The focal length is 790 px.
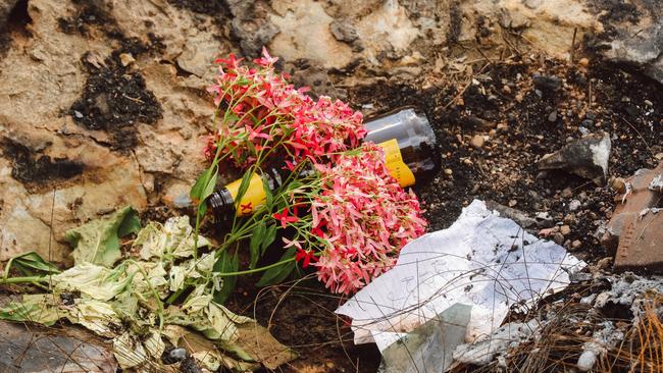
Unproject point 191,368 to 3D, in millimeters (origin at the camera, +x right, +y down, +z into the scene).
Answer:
(-439, 570, 2488)

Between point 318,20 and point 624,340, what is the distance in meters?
1.79

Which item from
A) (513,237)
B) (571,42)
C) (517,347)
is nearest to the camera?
(517,347)

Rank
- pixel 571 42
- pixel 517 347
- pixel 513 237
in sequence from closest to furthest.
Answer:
pixel 517 347 < pixel 513 237 < pixel 571 42

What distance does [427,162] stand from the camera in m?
3.03

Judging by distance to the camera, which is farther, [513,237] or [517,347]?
[513,237]

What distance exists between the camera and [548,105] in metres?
3.30

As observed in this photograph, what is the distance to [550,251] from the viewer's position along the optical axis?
2816 millimetres

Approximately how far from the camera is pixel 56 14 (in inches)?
119

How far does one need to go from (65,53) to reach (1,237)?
744mm

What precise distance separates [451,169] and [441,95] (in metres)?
0.34

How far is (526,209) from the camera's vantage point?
3074mm

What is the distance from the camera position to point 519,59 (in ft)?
11.1

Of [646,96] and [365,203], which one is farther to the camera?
[646,96]

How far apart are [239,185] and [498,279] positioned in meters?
0.96

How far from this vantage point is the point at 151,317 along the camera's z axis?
2576 millimetres

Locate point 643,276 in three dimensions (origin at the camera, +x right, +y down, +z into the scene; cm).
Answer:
(99, 29, 252)

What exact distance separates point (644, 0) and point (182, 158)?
204 cm

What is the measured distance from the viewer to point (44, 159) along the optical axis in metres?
2.89

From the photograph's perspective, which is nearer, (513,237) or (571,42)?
(513,237)

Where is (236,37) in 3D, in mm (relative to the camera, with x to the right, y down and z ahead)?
(-388, -608, 3230)

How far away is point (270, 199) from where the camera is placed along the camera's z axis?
8.43 ft

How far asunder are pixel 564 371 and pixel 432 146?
3.33 ft
